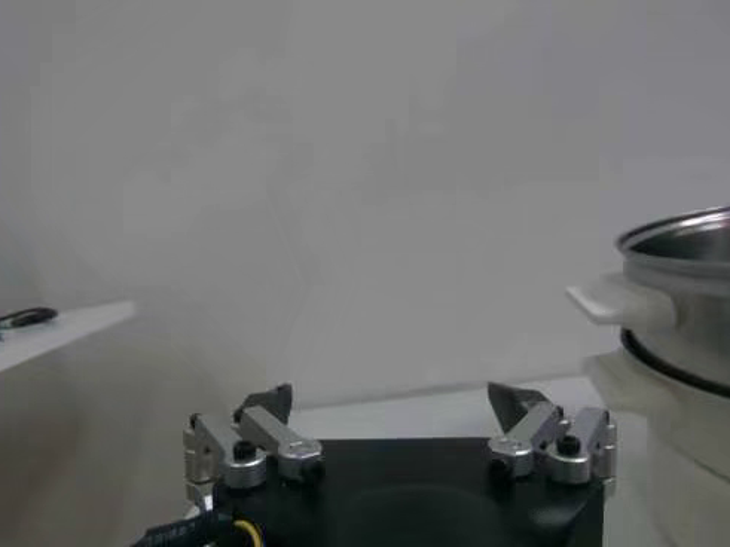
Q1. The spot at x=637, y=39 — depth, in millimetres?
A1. 587 millimetres

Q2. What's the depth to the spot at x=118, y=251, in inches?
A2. 27.1 inches

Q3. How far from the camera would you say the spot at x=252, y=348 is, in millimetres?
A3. 697 millimetres

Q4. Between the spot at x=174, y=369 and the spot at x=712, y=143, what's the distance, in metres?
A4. 0.774 metres

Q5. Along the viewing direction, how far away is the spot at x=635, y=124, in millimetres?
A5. 604 millimetres

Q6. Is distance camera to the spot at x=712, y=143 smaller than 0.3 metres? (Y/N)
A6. N

